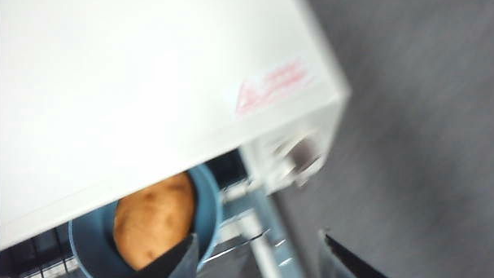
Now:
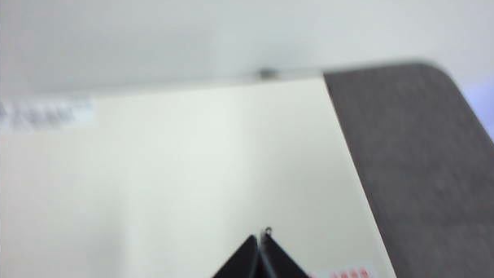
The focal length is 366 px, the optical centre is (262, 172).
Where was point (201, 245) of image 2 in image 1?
[139, 83]
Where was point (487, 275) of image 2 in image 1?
[459, 70]
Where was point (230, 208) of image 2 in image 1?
[159, 42]
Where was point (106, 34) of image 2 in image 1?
out of view
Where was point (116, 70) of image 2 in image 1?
out of view
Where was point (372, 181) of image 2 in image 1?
[334, 5]
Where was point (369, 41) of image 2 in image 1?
out of view
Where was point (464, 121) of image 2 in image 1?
out of view
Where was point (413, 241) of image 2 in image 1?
[383, 56]
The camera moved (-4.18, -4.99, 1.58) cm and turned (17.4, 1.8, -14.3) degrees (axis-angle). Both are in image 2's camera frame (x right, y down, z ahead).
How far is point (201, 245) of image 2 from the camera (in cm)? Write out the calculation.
In image 1: (139, 83)
Lens distortion: small
Without the rotation = (139, 83) rotated by (-17.4, -1.8, 14.3) degrees = (143, 166)
Parallax in y = 166 - 245 = -79 px
Pixels from centre = 166 - 172 = -6 px
Depth = (focal length × move down - pixels from centre × move ahead) / parallax = (366 × (-4.99) - (-6) × 1.58) / (-79) = (-1826.34 - (-9.48)) / (-79) = -1816.86 / (-79) = 23.0 cm
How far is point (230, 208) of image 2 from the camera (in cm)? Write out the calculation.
In image 1: (159, 42)
Lens distortion: small
Without the rotation = (159, 42) rotated by (-17.4, -1.8, 14.3) degrees = (174, 136)
Parallax in y = 136 - 208 = -72 px
Pixels from centre = 136 - 172 = -36 px
Depth = (focal length × move down - pixels from centre × move ahead) / parallax = (366 × (-4.99) - (-36) × 1.58) / (-72) = (-1826.34 - (-56.88)) / (-72) = -1769.46 / (-72) = 24.6 cm
